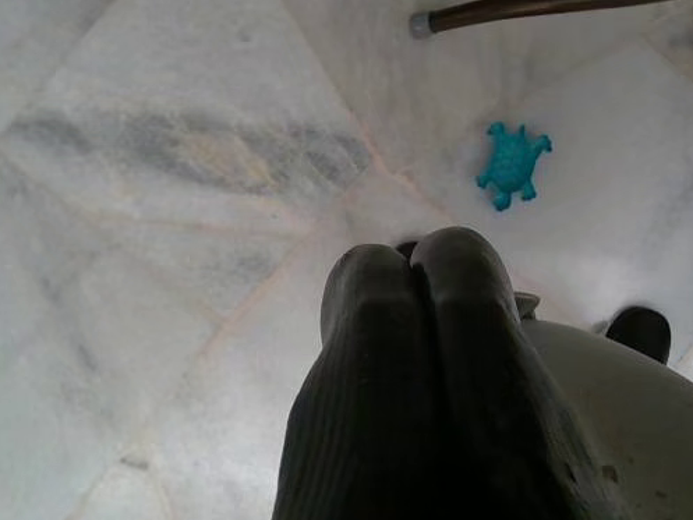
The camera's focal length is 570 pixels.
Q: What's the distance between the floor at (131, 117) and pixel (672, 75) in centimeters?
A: 62.1 centimeters
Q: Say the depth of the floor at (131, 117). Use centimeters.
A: 65.9 centimeters
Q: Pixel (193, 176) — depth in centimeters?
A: 65.7 centimeters
